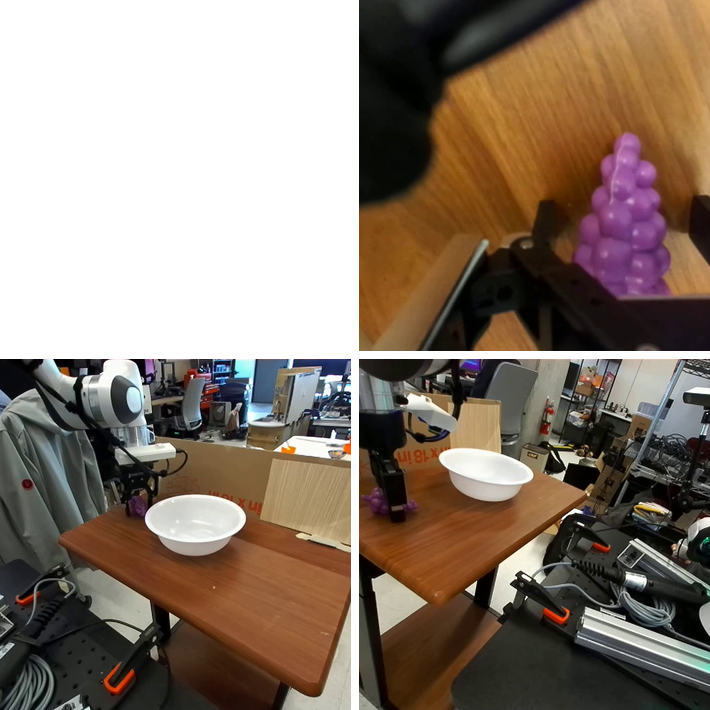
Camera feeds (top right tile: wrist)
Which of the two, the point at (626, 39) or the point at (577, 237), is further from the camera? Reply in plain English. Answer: Farther: the point at (577, 237)
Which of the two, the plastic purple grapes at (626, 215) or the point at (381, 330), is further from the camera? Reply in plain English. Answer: Farther: the point at (381, 330)
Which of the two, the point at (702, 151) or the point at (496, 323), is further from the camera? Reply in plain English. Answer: Farther: the point at (496, 323)
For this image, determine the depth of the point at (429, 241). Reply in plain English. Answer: Depth: 17.4 centimeters.
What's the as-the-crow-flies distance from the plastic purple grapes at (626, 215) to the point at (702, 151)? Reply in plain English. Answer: 5.3 centimeters
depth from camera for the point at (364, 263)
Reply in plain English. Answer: It's roughly 17.8 centimeters from the lens.
